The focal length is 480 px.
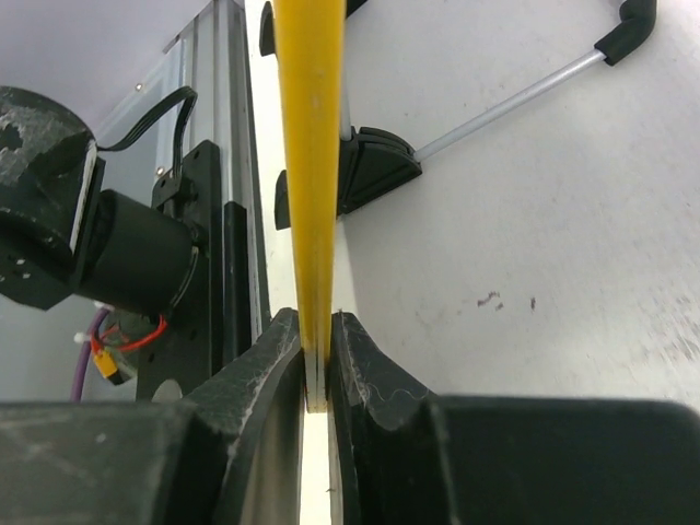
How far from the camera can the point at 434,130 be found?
22.0 centimetres

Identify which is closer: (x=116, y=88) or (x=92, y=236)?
(x=92, y=236)

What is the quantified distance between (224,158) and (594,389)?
26.8cm

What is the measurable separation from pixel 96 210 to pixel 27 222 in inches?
2.11

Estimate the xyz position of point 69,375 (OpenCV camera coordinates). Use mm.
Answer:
(-221, 89, 361)

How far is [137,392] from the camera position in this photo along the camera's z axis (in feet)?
0.906

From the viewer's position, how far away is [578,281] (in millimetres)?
159

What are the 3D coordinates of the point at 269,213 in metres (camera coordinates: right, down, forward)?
(-0.047, -0.028, 0.275)

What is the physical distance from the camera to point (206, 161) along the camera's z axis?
0.324m

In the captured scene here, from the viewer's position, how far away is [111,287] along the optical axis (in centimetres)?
24.7

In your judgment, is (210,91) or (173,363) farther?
(210,91)

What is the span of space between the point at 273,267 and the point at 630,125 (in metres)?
0.172

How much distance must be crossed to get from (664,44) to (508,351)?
0.121 metres

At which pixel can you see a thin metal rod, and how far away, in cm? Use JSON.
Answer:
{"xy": [524, 93], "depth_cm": 19.6}

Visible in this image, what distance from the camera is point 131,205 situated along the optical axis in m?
0.256

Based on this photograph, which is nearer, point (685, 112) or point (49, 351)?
point (685, 112)

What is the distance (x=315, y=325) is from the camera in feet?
0.307

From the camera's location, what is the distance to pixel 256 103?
0.331 m
